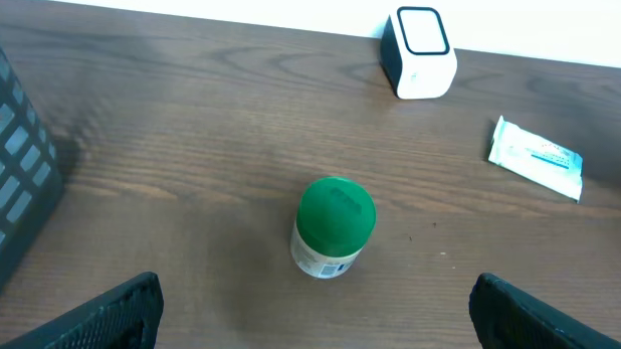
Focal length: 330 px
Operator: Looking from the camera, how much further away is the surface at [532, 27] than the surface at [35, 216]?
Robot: About 27.9 centimetres
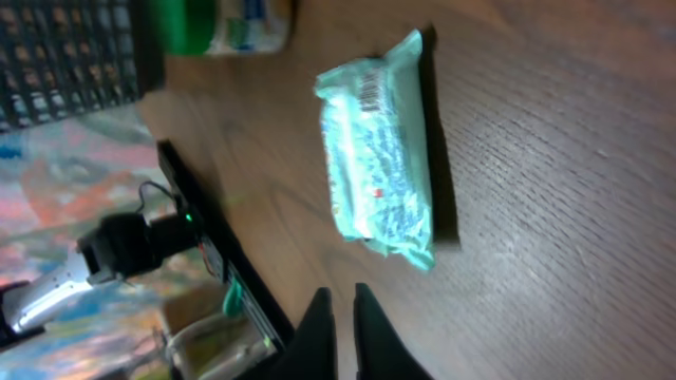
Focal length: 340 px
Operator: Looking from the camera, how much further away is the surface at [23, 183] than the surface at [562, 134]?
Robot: About 77.0 centimetres
